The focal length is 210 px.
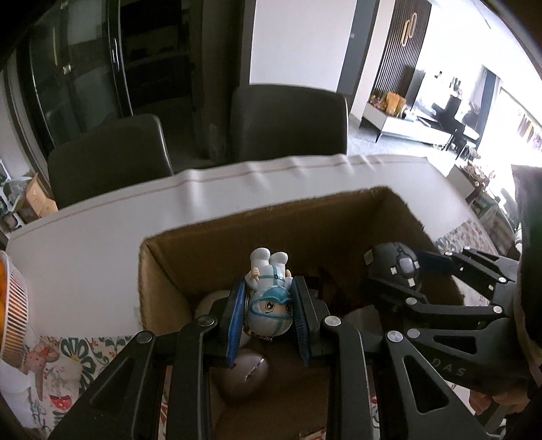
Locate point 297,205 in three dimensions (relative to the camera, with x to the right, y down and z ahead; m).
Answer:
(0.022, -0.019, 0.162)

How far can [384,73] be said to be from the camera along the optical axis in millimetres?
1695

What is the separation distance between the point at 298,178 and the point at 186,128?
1.900 metres

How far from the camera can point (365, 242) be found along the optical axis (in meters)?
0.245

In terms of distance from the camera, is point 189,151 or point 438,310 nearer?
point 438,310

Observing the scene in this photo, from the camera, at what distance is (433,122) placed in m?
2.198

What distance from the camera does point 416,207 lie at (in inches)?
16.18

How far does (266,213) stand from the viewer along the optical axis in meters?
0.155

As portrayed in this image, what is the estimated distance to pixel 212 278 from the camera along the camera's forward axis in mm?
208

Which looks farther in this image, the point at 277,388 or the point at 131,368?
the point at 277,388

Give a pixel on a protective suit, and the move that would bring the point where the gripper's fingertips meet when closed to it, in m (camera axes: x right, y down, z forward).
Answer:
(271, 298), offset (0.002, 0.001, -0.026)

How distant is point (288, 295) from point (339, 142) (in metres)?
0.647

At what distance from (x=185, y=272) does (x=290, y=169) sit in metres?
0.324

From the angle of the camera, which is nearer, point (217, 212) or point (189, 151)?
point (217, 212)

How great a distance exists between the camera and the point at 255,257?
12.6 cm

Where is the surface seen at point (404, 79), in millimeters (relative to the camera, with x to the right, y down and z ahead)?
(1811, -2007, 1761)

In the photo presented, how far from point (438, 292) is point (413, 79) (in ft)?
10.456

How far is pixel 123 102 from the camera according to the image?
32.30 inches
